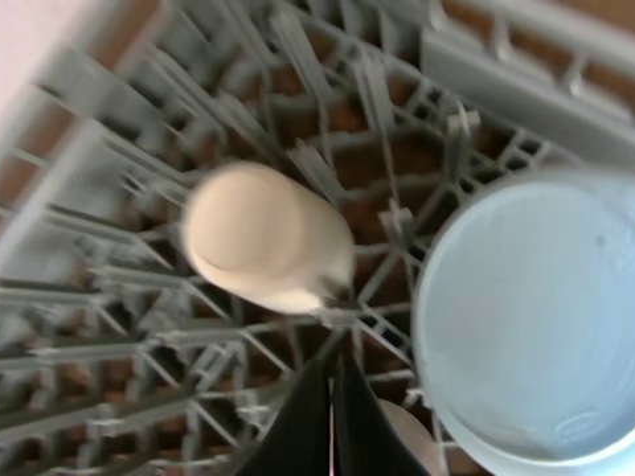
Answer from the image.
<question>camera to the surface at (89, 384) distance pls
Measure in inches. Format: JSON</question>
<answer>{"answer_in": 12.0}</answer>
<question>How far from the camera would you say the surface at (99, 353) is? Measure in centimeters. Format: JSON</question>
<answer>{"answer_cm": 29.0}</answer>
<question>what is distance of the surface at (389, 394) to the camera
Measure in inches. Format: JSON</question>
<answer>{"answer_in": 10.0}</answer>
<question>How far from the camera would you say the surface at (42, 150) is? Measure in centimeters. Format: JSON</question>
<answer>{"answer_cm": 27.6}</answer>
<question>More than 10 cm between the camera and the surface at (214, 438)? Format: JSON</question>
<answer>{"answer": true}</answer>
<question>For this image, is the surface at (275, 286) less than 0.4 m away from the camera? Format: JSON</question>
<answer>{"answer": true}</answer>
